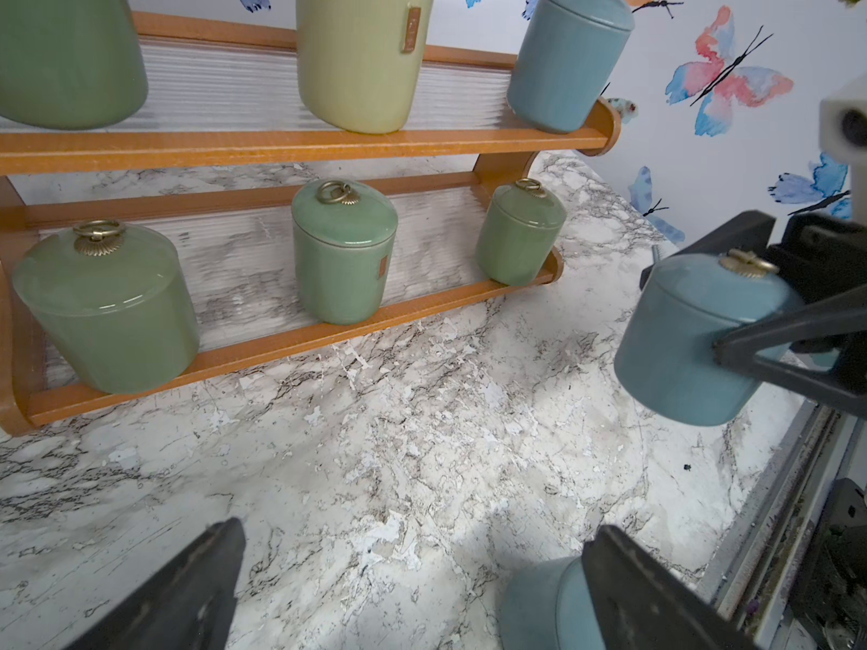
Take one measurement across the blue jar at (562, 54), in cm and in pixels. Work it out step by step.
True size ≈ 7.1 cm
Endpoints: (525, 36), (607, 77)
Apparent size = √((607 - 525)² + (77 - 36)²) = 92 px
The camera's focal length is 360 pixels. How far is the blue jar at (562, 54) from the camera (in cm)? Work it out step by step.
Depth = focal length × true size / apparent size = 360 × 7.1 / 92 = 27.8 cm
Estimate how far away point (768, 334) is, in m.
0.163
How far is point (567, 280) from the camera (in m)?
0.473
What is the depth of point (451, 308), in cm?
37.0
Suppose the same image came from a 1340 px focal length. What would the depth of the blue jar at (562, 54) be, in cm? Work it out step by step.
Depth = focal length × true size / apparent size = 1340 × 7.1 / 92 = 103.4 cm
